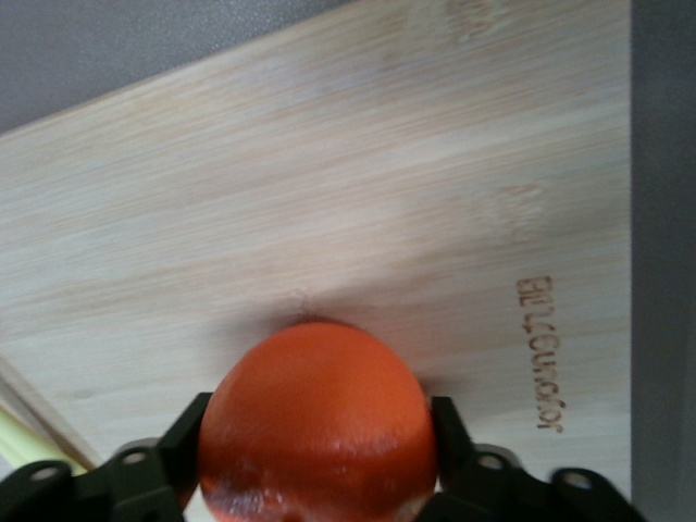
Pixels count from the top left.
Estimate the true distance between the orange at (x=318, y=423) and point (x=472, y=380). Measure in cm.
6.9 cm
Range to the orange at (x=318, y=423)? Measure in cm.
11.0 cm
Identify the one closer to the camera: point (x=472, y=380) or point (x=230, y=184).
point (x=230, y=184)
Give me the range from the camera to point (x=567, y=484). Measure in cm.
9.9 cm
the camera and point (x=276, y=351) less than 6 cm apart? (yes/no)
no
